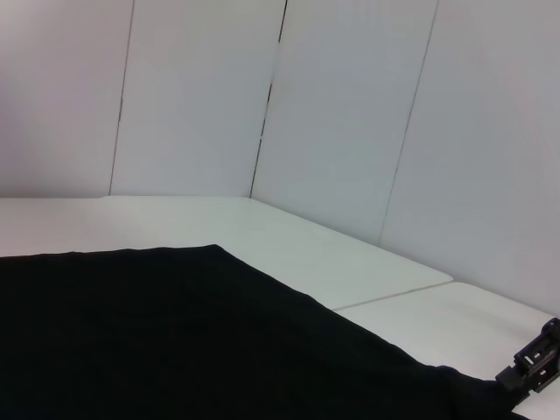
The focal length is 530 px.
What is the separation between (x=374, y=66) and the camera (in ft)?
3.554

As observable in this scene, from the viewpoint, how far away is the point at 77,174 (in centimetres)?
99.5

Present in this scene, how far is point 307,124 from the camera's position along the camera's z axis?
1.202 m

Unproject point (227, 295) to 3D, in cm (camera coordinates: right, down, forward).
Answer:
(-5.7, 10.1, 65.9)

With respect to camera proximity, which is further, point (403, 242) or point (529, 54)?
point (403, 242)

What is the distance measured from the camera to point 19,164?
917mm

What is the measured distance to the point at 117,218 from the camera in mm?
913

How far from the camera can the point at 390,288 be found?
842mm

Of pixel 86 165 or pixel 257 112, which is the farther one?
pixel 257 112

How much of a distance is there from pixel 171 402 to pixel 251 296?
255 millimetres

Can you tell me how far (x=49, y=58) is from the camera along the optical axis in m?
0.902

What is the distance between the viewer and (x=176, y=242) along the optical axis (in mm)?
844

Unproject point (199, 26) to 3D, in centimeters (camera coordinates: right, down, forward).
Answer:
(-15.0, -38.0, 108.9)

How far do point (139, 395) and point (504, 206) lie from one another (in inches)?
28.71

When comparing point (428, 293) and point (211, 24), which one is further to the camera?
point (211, 24)

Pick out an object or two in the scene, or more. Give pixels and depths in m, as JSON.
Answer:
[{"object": "shirt", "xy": [175, 342], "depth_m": 0.517}]

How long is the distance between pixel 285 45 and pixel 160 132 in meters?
0.366

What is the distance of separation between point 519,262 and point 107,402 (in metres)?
0.747
